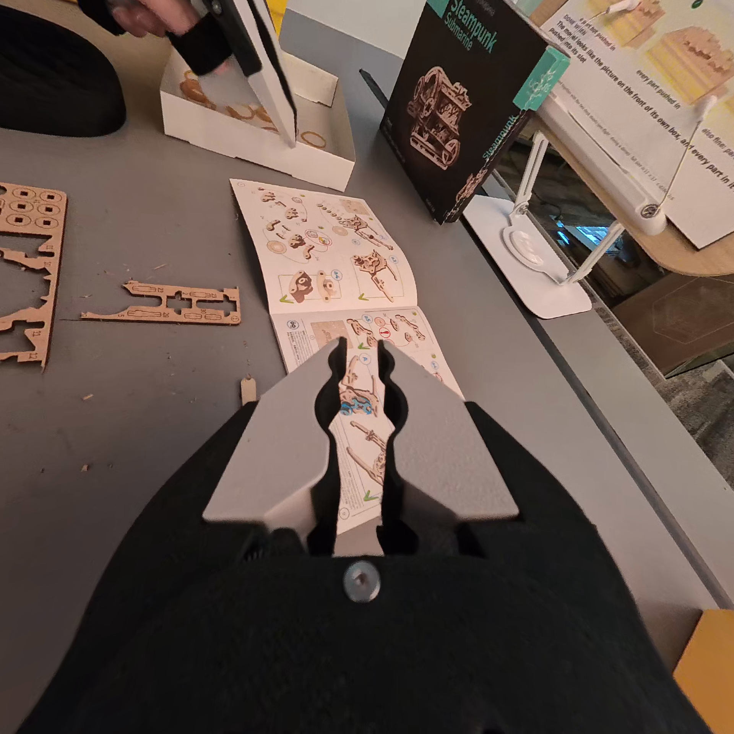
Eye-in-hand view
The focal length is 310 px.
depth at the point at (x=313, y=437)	0.082 m
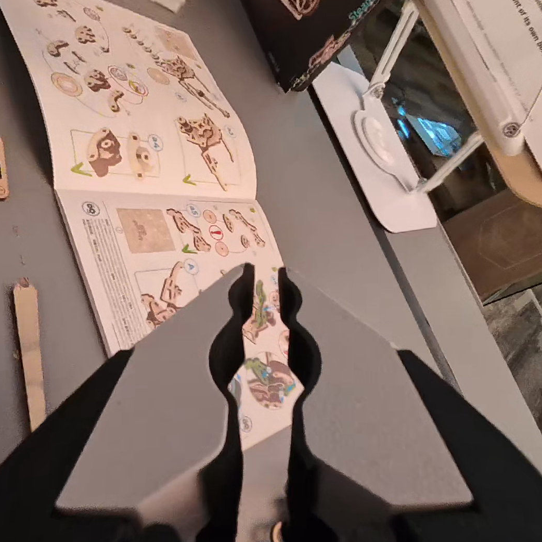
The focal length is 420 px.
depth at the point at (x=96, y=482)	0.065 m
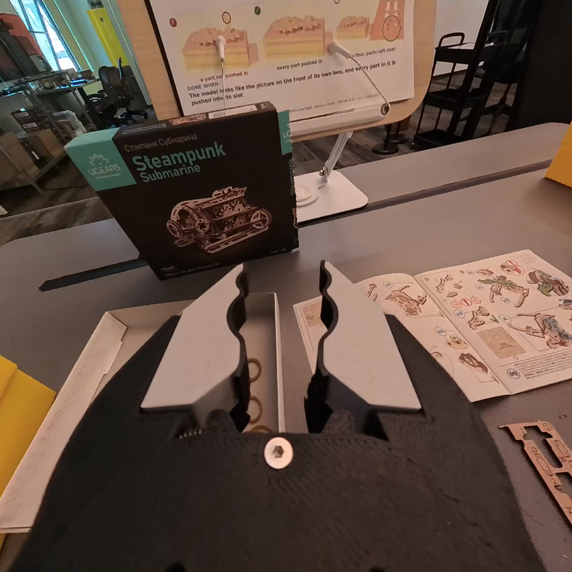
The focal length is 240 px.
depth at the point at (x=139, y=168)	0.228 m
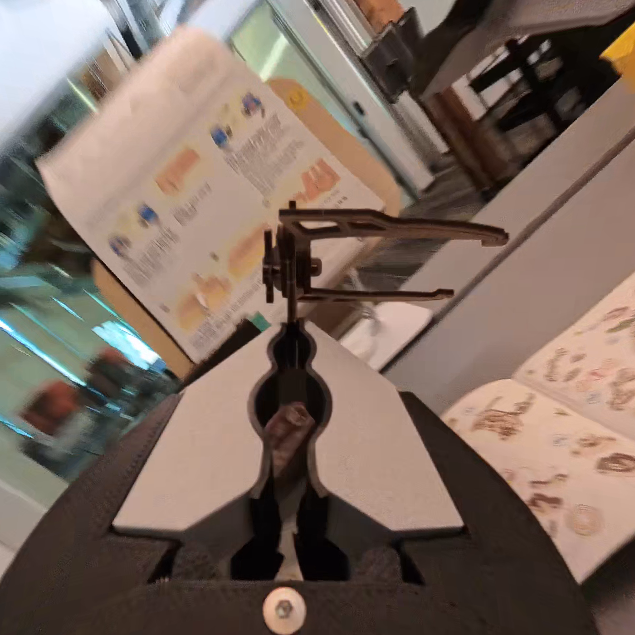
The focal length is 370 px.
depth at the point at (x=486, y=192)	2.820 m
